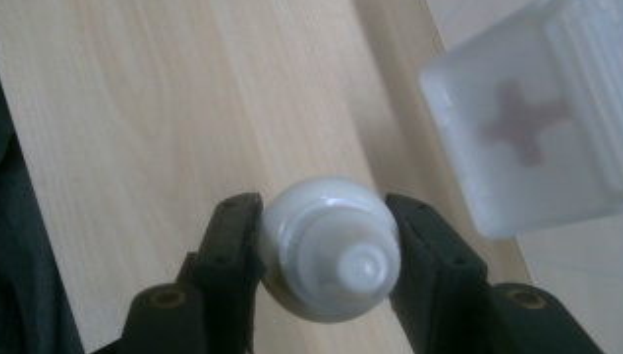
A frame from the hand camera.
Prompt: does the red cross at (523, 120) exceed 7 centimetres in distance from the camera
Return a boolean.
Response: True

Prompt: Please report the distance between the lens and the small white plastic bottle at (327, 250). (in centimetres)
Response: 8.0 centimetres

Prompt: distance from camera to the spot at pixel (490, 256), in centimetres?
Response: 21.4 centimetres

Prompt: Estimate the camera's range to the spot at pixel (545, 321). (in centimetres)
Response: 6.6 centimetres

